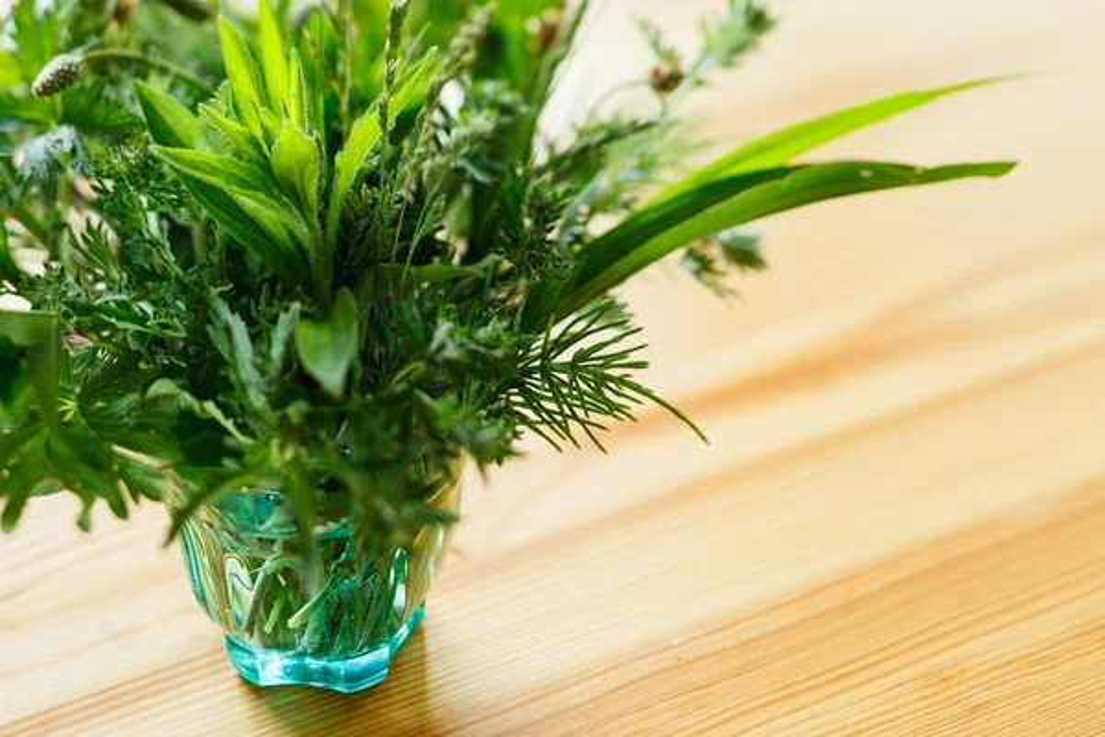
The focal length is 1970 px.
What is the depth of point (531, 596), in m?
0.62
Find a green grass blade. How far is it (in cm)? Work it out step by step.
Position in the image: (757, 209)
Edge pixels: (558, 312), (1015, 164)
Size in the image = √((1015 − 558)² + (312 − 164)²) = 480 px
True size ≈ 13.0 cm
Distance from the camera = focal length × true size / size in the image = 1970 × 13.0 / 480 = 53.4 cm
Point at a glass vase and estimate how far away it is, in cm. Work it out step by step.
Position in the image: (304, 608)
Edge pixels: (190, 575), (422, 605)
Size in the image = √((422 − 190)² + (605 − 575)²) = 234 px
True size ≈ 6.4 cm
Distance from the camera = focal length × true size / size in the image = 1970 × 6.4 / 234 = 53.9 cm
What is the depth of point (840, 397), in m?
0.71
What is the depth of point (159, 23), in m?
0.66
